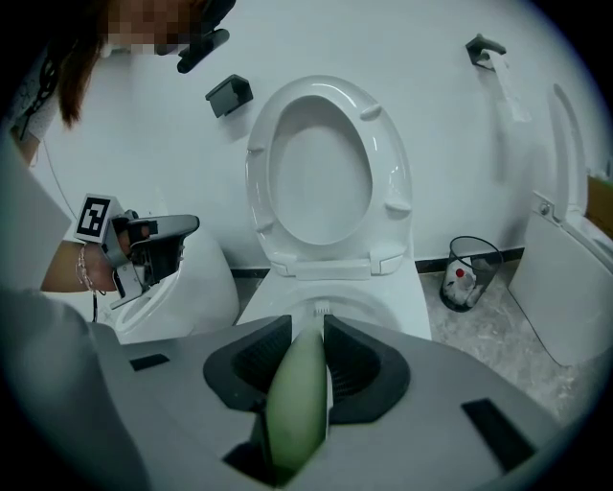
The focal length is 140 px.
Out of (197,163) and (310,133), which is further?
(197,163)

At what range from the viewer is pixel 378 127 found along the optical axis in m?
0.205

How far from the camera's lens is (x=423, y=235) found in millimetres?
583

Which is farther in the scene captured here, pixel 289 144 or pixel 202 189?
pixel 202 189

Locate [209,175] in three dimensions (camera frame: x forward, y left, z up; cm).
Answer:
(68.7, 56.0, 39.3)

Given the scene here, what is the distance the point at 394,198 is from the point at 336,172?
0.447 feet

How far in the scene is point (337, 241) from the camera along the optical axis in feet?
0.913

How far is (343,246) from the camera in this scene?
0.964ft

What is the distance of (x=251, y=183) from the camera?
0.320 metres

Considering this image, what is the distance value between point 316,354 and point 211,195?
3.160 ft

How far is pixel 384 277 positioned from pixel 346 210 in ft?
0.552

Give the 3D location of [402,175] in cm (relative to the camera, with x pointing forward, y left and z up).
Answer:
(21.5, -16.8, 12.4)

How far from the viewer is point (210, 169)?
66.5 centimetres

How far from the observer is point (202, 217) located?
872mm

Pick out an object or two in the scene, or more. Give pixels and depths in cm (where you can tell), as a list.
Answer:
- handle (296, 403)
- bristles (320, 309)
- raised seat (326, 172): 30.5 cm
- black wire bin (469, 268)

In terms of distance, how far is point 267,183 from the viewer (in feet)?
0.987

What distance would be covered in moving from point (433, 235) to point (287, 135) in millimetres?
738

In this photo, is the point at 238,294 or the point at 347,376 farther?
the point at 238,294
